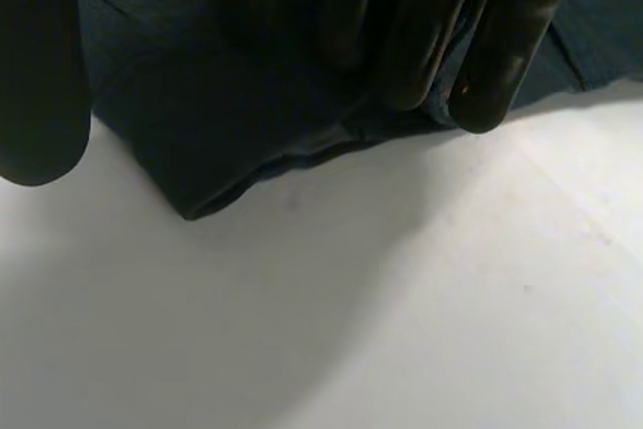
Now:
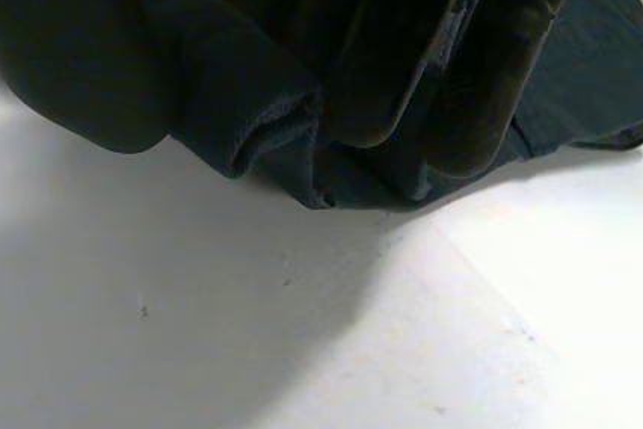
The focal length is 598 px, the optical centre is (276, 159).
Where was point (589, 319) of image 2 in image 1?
out of view
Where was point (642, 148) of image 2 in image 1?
out of view
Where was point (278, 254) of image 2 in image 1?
[374, 160]
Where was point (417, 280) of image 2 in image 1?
[492, 186]
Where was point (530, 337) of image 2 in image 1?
[594, 237]
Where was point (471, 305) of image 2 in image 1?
[540, 209]
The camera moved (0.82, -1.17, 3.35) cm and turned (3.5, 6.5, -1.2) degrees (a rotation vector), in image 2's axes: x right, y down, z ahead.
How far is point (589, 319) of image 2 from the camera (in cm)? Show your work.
In image 1: out of view, so can't triangulate
Estimated depth ~ 19.5 cm
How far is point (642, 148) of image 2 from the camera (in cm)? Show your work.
In image 1: out of view, so can't triangulate
Estimated depth ~ 34.1 cm
